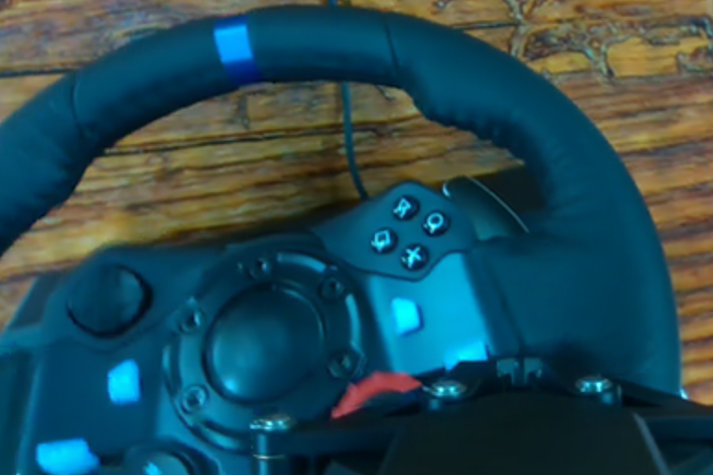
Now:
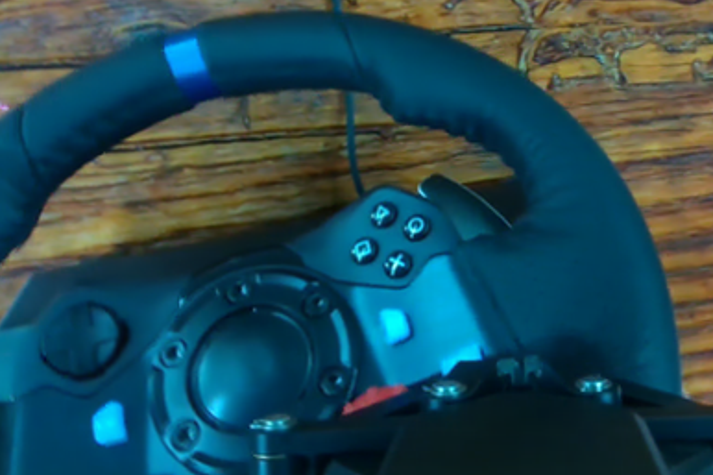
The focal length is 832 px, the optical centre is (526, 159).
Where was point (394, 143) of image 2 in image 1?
[390, 140]
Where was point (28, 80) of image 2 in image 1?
[30, 85]
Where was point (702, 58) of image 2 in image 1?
[686, 50]
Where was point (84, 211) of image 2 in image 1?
[86, 215]
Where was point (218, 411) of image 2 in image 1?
[229, 381]
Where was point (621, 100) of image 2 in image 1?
[609, 94]
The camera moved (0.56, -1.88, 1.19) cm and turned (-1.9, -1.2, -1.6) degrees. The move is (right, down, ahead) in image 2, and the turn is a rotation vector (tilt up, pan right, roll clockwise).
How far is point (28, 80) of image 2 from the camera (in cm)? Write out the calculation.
In image 1: (30, 85)
Lens distortion: small
Without the rotation = (30, 85) rotated by (1.9, 1.2, 1.6) degrees = (54, 45)
Disparity in y = 45 - 80 = -35 px
Pixels from centre = 45 - 159 = -114 px
Depth = (focal length * move down - pixels from centre * move ahead) / disparity = (832 * (-1.88) - (-114) * 1.19) / (-35) = (-1564.16 - (-135.66)) / (-35) = -1428.5 / (-35) = 40.8 cm
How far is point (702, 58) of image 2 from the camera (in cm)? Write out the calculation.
In image 1: (686, 50)
Lens distortion: small
Without the rotation = (686, 50) rotated by (1.9, 1.2, 1.6) degrees = (708, 26)
Disparity in y = 26 - 58 = -32 px
Pixels from centre = 26 - 159 = -133 px
Depth = (focal length * move down - pixels from centre * move ahead) / disparity = (832 * (-1.88) - (-133) * 1.19) / (-32) = (-1564.16 - (-158.27)) / (-32) = -1405.89 / (-32) = 43.9 cm
